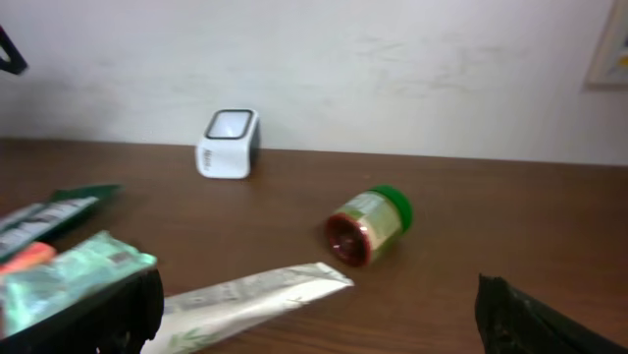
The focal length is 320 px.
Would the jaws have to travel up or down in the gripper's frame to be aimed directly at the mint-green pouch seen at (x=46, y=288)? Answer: down
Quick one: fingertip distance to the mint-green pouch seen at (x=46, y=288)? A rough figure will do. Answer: 32 centimeters
